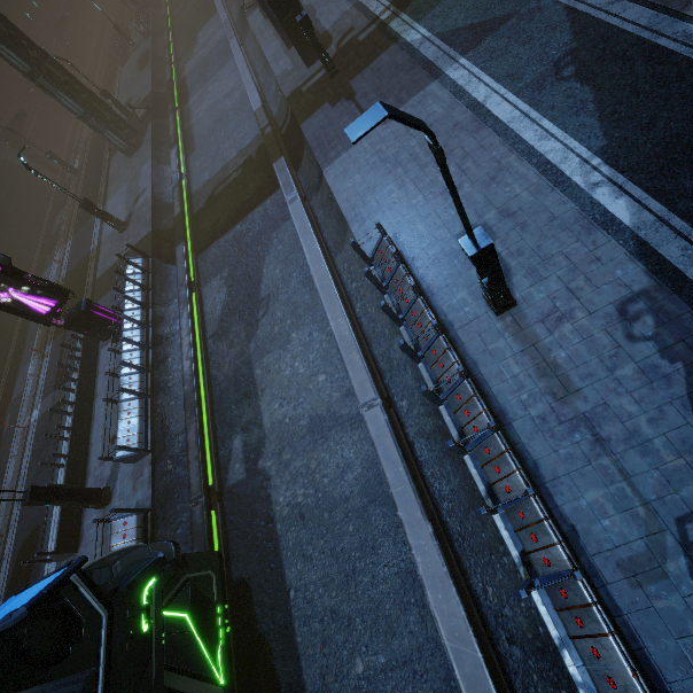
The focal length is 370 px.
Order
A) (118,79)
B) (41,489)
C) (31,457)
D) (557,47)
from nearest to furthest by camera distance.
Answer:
1. (557,47)
2. (41,489)
3. (31,457)
4. (118,79)

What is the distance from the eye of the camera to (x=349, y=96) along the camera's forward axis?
15101mm

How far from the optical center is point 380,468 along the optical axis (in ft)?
29.9

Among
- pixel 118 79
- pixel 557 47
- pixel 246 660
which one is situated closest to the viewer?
pixel 246 660

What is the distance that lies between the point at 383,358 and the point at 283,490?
16.4 ft

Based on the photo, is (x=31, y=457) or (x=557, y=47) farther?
(x=31, y=457)

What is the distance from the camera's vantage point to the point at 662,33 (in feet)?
29.4

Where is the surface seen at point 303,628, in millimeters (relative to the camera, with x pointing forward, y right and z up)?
(9385, -1080, -7104)

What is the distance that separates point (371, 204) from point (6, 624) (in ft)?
42.0

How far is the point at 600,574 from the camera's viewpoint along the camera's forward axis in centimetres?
611

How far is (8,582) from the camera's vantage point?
1494 cm

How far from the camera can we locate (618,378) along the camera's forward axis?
6933 mm

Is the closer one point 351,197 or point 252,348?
point 351,197

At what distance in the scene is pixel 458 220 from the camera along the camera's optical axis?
1008 centimetres

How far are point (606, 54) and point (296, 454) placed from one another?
1402cm

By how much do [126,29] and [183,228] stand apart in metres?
46.4

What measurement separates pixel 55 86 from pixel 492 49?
2615 centimetres

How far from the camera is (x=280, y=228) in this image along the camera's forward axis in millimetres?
16071

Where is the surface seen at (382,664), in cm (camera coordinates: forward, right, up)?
(821, 80, -702)

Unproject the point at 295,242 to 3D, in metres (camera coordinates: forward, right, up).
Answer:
(15.19, -2.11, 4.32)

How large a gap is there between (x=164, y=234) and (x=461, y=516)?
20454 millimetres

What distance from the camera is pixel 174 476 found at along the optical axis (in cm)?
1309
